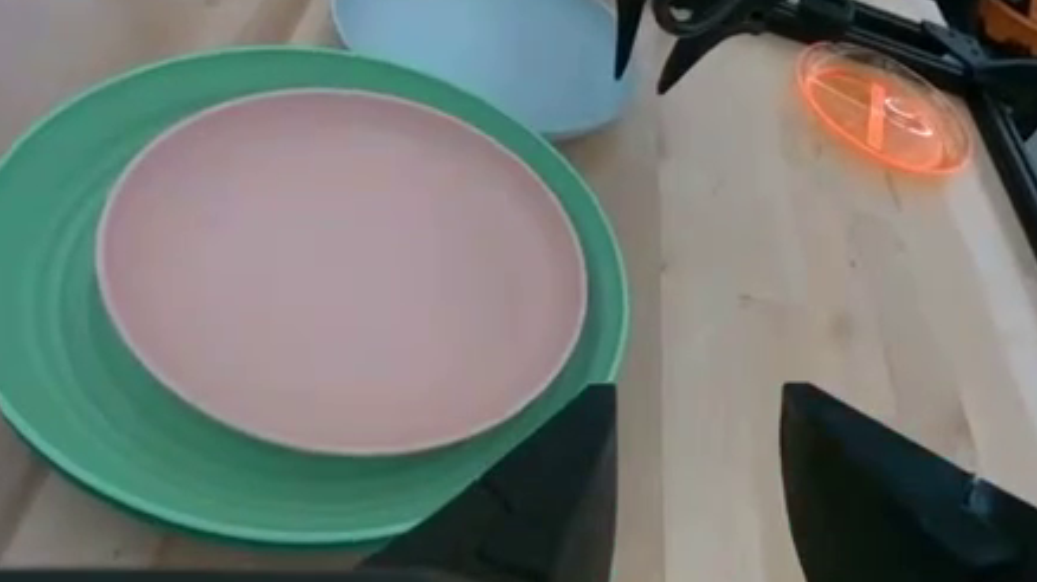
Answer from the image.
Before I do anything, I need to know how wide the pink plate at column 342, row 266 is. [meters] Format: JSON
Answer:
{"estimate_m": 0.183}
From the pink plate at column 342, row 266, how far is the green plate at column 235, row 488 (meters)? Format: JSON
Answer:
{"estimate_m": 0.112}
When you look at this picture and think about how far things are from the camera, which would you say is nearer, the pink plate at column 342, row 266 or the green plate at column 235, row 488? Format: JSON
Answer:
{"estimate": "green plate"}
